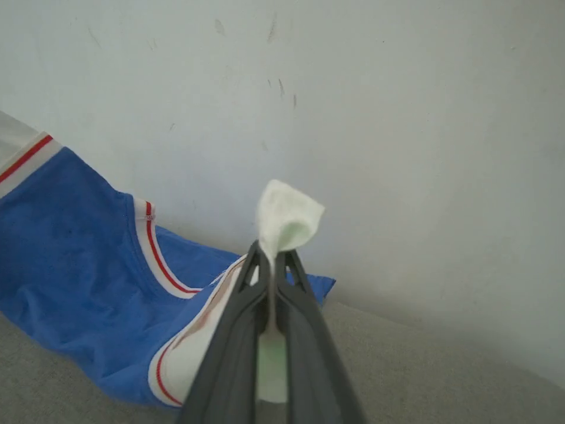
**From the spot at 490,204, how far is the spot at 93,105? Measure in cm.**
55.2 centimetres

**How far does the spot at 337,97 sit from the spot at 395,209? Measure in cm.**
14.8 centimetres

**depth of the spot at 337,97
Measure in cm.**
30.8 centimetres

